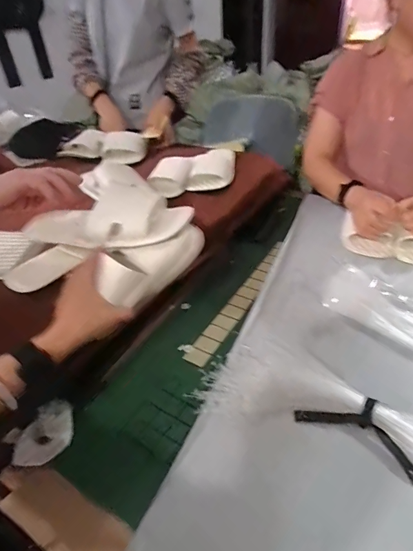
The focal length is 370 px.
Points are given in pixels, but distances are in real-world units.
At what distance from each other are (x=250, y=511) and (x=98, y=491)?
19.8cm

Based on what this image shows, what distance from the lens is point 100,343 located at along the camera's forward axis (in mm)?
530

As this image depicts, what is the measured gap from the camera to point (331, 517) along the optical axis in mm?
465

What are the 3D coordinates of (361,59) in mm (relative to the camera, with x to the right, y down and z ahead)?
(395, -550, 932)

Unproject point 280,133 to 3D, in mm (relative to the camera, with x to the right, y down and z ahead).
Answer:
(336, -644, 1663)

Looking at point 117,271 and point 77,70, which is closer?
point 117,271

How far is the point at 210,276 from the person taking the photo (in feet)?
2.524

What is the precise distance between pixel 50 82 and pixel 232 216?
1.737 m

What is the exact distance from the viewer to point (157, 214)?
1.927ft

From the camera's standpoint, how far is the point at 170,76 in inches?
45.71

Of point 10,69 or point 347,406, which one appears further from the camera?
point 10,69

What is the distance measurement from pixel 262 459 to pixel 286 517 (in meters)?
0.074

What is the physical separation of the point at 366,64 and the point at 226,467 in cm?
97.7

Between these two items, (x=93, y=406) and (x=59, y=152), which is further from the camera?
(x=59, y=152)

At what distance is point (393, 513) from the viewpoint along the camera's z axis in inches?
17.52

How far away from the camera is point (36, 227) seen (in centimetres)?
62.1

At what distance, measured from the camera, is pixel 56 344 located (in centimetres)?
43.4

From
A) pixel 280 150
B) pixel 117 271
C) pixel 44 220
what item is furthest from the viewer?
pixel 280 150

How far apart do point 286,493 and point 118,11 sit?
1.222 metres

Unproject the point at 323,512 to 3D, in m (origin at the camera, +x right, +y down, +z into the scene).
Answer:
(0.150, 0.304, 0.468)

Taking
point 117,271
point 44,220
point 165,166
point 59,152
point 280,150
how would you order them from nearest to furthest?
point 117,271, point 44,220, point 165,166, point 59,152, point 280,150

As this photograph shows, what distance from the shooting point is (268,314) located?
2.173 feet

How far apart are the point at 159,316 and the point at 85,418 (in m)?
0.227
